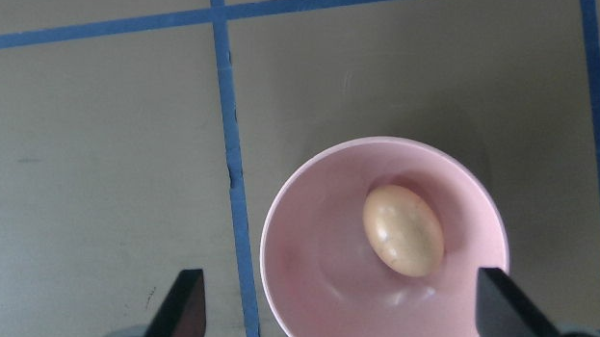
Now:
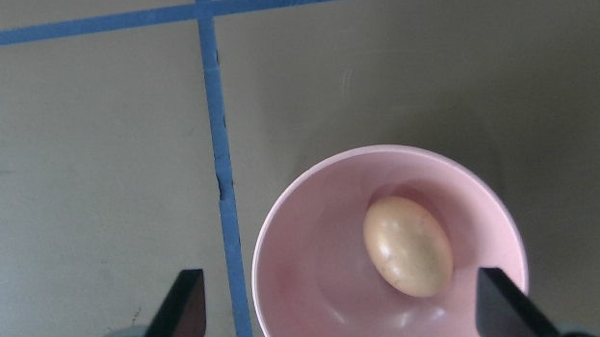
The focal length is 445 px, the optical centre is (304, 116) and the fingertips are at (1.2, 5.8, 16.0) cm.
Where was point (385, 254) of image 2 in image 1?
[382, 237]
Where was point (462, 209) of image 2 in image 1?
[453, 198]
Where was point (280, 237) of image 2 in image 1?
[285, 222]
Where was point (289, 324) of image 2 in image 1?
[293, 303]
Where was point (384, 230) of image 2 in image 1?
[382, 215]
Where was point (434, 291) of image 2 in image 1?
[426, 271]
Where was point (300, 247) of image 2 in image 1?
[303, 231]
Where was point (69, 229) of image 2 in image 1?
[91, 214]
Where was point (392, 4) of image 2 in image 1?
[390, 11]
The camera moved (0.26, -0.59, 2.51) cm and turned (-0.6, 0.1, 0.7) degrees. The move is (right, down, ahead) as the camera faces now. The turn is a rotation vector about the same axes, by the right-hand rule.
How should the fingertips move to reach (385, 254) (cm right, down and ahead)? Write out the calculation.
Match in image 1: (382, 237)
Lens distortion: small
Without the rotation = (382, 237) rotated by (0.6, -0.1, -0.7) degrees = (382, 231)
Disparity in y = 231 - 254 = -23 px
Pixels from centre = 231 - 116 = 115 px
Depth = (focal length · move down - pixels from centre · move ahead) / disparity = (445 · (-0.59) - 115 · 2.51) / (-23) = (-262.55 - 288.65) / (-23) = -551.2 / (-23) = 24.0 cm
Right of the camera = (x - centre x) · depth / focal length = (385 - 304) · 24.0 / 445 = 4.4 cm
Down from the camera = (y - centre y) · depth / focal length = (254 - 116) · 24.0 / 445 = 7.4 cm
Offset = (right, down, depth) - fingertips = (4.4, 7.4, 24.0) - (1.2, 5.8, 16.0) = (3.2, 1.6, 8.0) cm
Would closing now pinch that exact spot? no
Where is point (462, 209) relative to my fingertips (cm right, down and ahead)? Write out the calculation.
Match in image 1: (453, 198)
Lens distortion: small
Without the rotation = (453, 198) rotated by (0.6, -0.1, -0.7) degrees = (453, 191)
Disparity in y = 191 - 209 = -18 px
Pixels from centre = 191 - 116 = 75 px
Depth = (focal length · move down - pixels from centre · move ahead) / disparity = (445 · (-0.59) - 75 · 2.51) / (-18) = (-262.55 - 188.25) / (-18) = -450.8 / (-18) = 25.0 cm
Right of the camera = (x - centre x) · depth / focal length = (462 - 304) · 25.0 / 445 = 8.9 cm
Down from the camera = (y - centre y) · depth / focal length = (209 - 116) · 25.0 / 445 = 5.2 cm
Offset = (right, down, depth) - fingertips = (8.9, 5.2, 25.0) - (1.2, 5.8, 16.0) = (7.7, -0.6, 9.0) cm
Would closing now pinch that exact spot? no
